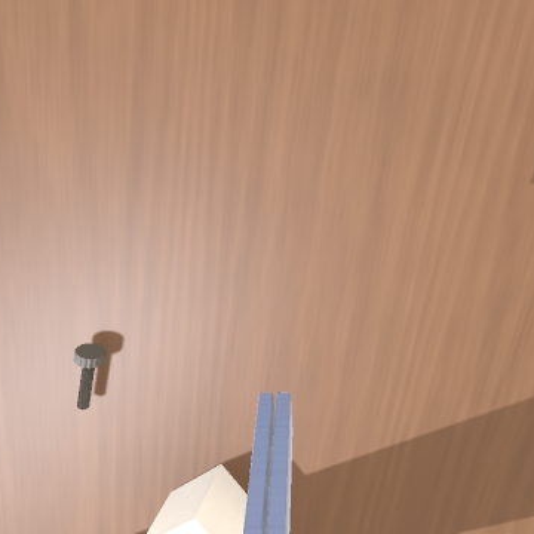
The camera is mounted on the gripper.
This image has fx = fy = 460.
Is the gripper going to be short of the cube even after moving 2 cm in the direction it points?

Yes

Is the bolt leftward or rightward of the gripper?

Left

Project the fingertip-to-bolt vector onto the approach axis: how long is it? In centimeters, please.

About 8.2 cm

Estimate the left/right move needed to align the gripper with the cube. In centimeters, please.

Left 4.1 cm

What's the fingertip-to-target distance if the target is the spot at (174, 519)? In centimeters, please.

About 14.3 cm

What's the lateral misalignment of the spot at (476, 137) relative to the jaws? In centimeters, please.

Right 7.4 cm

